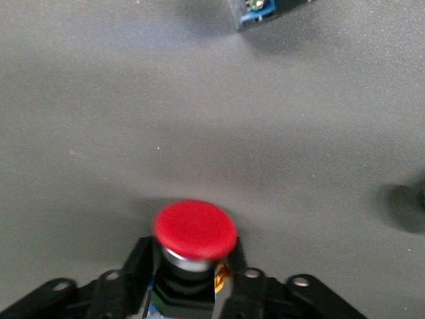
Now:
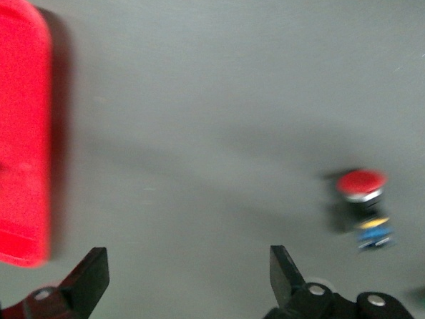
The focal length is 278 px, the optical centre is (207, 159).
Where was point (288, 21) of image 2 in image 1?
out of view
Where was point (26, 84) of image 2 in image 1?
out of view
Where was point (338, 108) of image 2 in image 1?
out of view
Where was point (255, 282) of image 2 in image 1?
[47, 203]
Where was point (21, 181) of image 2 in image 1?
out of view
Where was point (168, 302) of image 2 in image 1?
out of view
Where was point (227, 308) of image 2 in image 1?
[13, 275]
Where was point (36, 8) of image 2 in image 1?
out of view
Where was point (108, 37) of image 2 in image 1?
out of view
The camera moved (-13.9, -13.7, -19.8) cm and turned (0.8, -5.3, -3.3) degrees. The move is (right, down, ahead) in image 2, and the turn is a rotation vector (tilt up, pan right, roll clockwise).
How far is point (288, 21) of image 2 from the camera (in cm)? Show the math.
In image 1: out of view, so can't triangulate
Depth by eye: about 25.3 cm
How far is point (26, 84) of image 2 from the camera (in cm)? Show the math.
In image 1: out of view, so can't triangulate
Depth by eye: about 31.1 cm
